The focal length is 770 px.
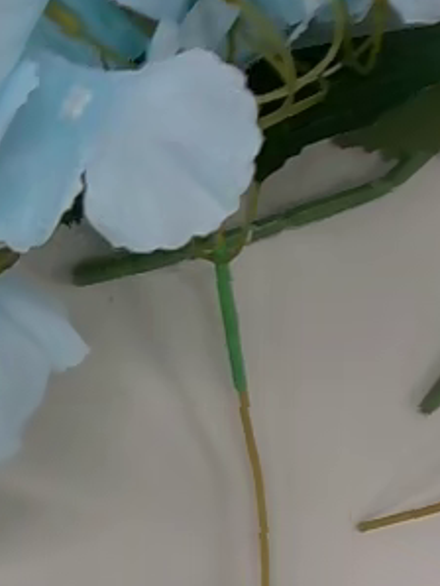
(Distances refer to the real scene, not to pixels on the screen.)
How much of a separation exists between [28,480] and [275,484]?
0.266ft

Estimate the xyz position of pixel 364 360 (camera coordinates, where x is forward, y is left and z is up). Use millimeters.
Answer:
(250, -47, -22)

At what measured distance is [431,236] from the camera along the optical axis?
23.9 centimetres

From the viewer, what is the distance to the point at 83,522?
0.839ft

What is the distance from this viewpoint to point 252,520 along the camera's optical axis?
0.866 feet

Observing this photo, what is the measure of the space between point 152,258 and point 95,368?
0.128 feet

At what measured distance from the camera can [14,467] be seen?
0.247m

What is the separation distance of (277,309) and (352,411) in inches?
1.80

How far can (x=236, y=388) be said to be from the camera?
24.2 cm

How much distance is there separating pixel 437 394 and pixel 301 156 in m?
0.092

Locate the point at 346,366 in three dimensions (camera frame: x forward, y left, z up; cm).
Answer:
(25.0, -4.1, -2.4)

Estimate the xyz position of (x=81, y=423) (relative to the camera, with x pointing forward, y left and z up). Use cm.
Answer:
(24.5, 4.3, -4.1)

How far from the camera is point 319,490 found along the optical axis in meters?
0.264

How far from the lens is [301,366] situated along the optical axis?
248 millimetres

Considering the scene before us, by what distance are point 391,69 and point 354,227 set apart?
5.5cm

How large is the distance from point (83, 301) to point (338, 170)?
8.4cm

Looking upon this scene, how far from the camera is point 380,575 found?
27.9cm

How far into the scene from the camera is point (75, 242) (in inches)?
8.94
